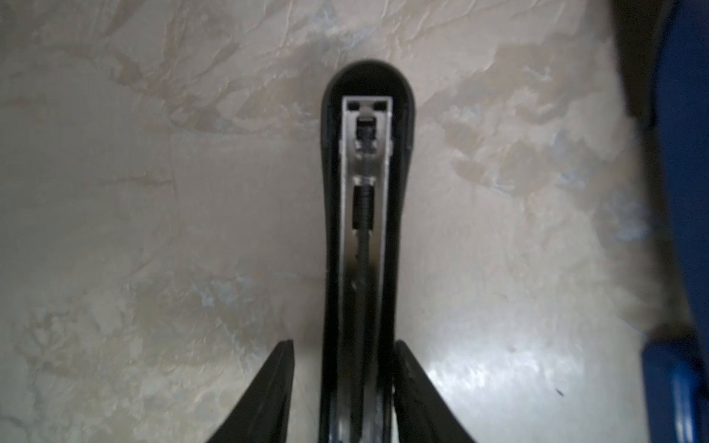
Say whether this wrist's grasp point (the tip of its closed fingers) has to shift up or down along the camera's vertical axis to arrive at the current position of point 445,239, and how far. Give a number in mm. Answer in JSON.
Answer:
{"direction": "up", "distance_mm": 42}

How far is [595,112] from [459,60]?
0.050 m

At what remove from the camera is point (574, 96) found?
88 millimetres

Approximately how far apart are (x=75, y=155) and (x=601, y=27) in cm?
21.6

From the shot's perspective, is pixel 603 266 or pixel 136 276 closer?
pixel 603 266

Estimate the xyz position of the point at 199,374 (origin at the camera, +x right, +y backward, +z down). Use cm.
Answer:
(-6.4, -11.4, 6.9)

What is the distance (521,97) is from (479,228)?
0.047m

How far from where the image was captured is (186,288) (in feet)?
0.366

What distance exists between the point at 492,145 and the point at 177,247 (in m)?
0.136

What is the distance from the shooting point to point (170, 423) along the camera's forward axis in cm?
11.8

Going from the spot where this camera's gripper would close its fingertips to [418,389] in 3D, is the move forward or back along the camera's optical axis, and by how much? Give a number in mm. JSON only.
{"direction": "back", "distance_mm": 25}

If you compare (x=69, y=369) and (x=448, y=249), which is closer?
(x=448, y=249)

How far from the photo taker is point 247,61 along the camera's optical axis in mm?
101

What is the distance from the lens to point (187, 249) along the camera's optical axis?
0.110 metres

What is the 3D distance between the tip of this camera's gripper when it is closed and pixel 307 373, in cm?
2.4

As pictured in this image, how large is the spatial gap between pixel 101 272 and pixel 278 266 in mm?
87

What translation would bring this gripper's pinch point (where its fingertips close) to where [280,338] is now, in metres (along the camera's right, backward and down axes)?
(-0.025, -0.014, 0.000)

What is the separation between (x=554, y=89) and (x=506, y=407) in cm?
11.4

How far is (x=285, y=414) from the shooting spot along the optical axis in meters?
0.084

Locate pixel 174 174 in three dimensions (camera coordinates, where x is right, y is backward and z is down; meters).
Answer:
(-0.072, -0.108, -0.016)

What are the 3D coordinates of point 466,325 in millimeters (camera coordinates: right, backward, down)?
(50, -98, 41)

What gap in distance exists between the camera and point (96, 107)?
11.1 cm

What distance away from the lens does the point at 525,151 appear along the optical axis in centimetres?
9.1

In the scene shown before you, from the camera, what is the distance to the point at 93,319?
119mm

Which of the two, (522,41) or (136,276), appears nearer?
(522,41)
